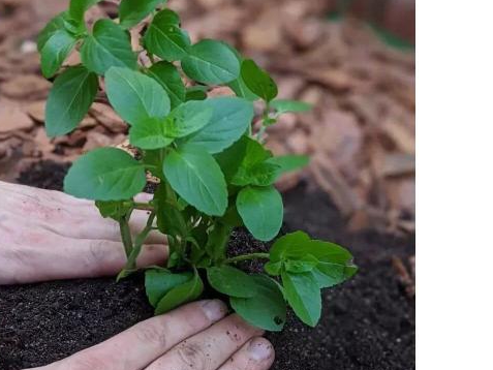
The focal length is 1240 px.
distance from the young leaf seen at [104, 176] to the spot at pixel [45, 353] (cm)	15.8
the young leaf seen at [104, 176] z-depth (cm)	73.0
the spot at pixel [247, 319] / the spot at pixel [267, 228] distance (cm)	8.7
